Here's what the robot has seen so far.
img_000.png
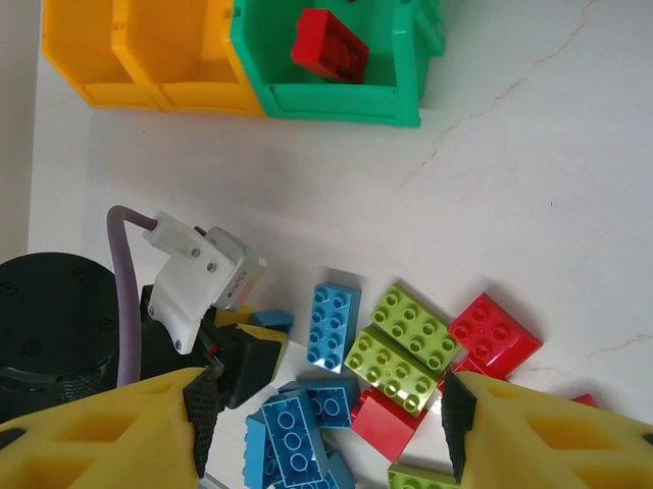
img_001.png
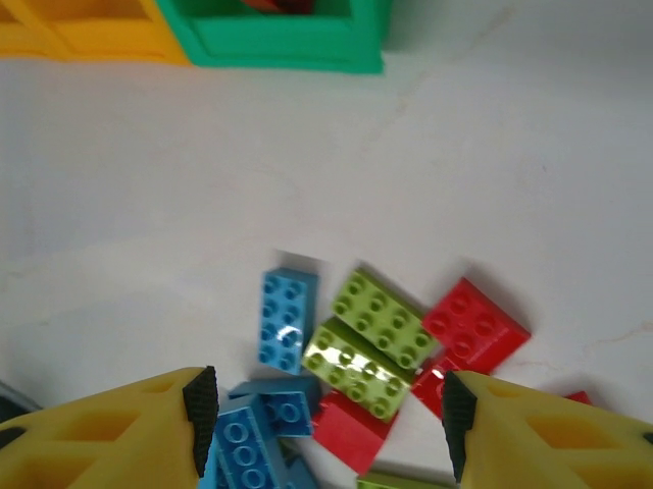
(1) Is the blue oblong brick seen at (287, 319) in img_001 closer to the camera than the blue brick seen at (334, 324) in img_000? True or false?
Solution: True.
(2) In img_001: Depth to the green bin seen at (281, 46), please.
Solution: Approx. 8.2 inches.
